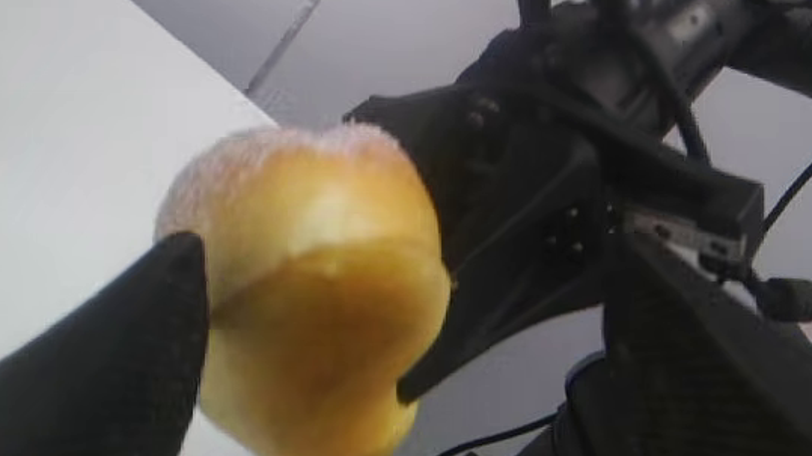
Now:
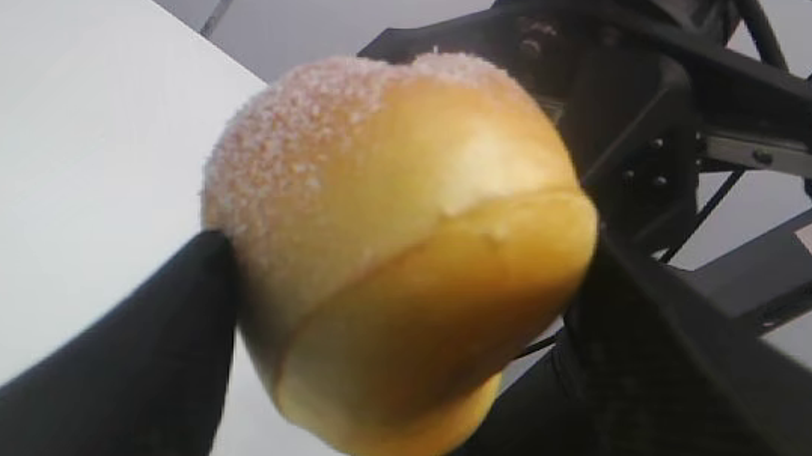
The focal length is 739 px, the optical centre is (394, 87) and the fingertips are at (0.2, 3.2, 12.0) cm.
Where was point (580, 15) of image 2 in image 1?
[520, 95]
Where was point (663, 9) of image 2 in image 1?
[588, 93]
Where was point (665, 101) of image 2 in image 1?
[573, 176]
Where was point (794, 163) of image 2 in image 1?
[687, 238]
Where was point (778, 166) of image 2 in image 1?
[675, 240]
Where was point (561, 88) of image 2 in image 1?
[495, 157]
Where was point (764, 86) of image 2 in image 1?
[666, 167]
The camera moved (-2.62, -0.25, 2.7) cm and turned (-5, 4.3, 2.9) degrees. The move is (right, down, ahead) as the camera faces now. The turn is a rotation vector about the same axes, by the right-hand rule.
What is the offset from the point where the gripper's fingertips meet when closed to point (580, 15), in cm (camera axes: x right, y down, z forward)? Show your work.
In image 1: (520, 95)
Lens distortion: small
Without the rotation = (520, 95) rotated by (5, -4.3, -2.9) degrees = (462, 26)
Disparity in x = 462 − 580 = -118 px
Pixels from centre = 462 − 394 = 68 px
Depth = (focal length × move right − pixels from centre × move ahead) / disparity = (739 × (-2.62) − 68 × 2.7) / (-118) = (-1936.18 − 183.6) / (-118) = -2119.78 / (-118) = 18.0 cm
Right of the camera = (x − centre x) × depth / focal length = (580 − 394) × 18.0 / 739 = 4.5 cm
Down from the camera = (y − centre y) × depth / focal length = (15 − 87) × 18.0 / 739 = -1.8 cm
From the fingertips = (right, down, depth) − fingertips = (4.5, -1.8, 18.0) − (0.2, 3.2, 12.0) = (4.3, -5.0, 6.0) cm
Between the fingers? no
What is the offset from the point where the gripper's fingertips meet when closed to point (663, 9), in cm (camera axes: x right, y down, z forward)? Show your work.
In image 1: (588, 93)
Lens distortion: small
Without the rotation = (588, 93) rotated by (5, -4.3, -2.9) degrees = (529, 20)
Disparity in x = 529 − 663 = -134 px
Pixels from centre = 529 − 394 = 135 px
Depth = (focal length × move right − pixels from centre × move ahead) / disparity = (739 × (-2.62) − 135 × 2.7) / (-134) = (-1936.18 − 364.5) / (-134) = -2300.68 / (-134) = 17.2 cm
Right of the camera = (x − centre x) × depth / focal length = (663 − 394) × 17.2 / 739 = 6.3 cm
Down from the camera = (y − centre y) × depth / focal length = (9 − 87) × 17.2 / 739 = -1.8 cm
From the fingertips = (right, down, depth) − fingertips = (6.3, -1.8, 17.2) − (0.2, 3.2, 12.0) = (6.1, -5.0, 5.2) cm
Between the fingers? no
